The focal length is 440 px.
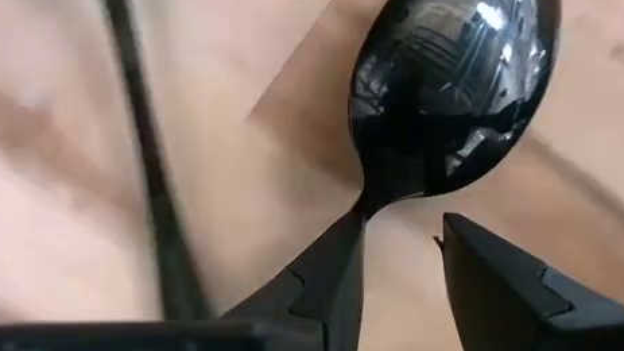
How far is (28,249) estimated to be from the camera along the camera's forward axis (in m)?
0.13

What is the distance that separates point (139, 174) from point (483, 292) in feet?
0.29

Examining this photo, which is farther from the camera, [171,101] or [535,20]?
[171,101]

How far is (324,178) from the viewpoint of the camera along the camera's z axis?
0.386 ft

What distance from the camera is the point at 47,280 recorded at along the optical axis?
13.1 centimetres

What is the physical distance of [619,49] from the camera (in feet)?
0.34

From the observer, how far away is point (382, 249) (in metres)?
0.12

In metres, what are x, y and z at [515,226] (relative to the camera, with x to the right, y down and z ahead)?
(0.059, 0.015, 0.120)

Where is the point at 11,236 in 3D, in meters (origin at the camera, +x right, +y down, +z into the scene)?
(-0.079, 0.016, 0.127)

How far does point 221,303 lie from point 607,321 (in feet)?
0.34

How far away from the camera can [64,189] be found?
12.1 centimetres

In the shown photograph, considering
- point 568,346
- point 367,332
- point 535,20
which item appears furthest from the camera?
point 367,332

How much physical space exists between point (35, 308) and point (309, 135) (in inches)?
3.64

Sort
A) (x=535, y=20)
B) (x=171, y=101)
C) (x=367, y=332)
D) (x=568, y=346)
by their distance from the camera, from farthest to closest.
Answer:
(x=367, y=332) → (x=171, y=101) → (x=535, y=20) → (x=568, y=346)

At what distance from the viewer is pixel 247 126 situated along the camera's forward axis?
0.372 ft

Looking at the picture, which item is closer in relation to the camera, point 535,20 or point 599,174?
point 535,20

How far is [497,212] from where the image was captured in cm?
11.9

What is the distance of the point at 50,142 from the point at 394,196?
0.09 metres

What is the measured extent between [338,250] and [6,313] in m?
0.11

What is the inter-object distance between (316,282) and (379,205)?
0.134 ft

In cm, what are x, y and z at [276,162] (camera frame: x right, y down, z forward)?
(-0.9, -0.3, 11.7)

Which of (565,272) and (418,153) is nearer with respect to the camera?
(418,153)

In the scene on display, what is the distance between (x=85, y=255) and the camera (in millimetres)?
128
